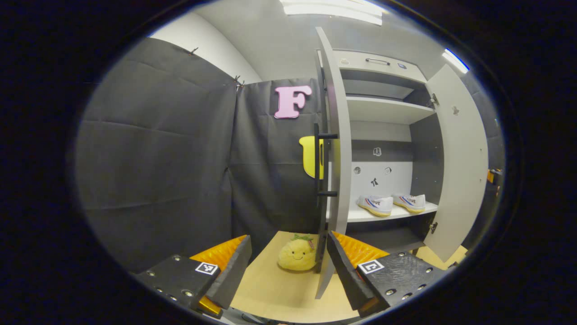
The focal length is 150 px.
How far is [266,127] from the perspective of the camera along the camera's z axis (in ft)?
2.70

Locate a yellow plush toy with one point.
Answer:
[297, 255]

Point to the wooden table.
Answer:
[275, 293]
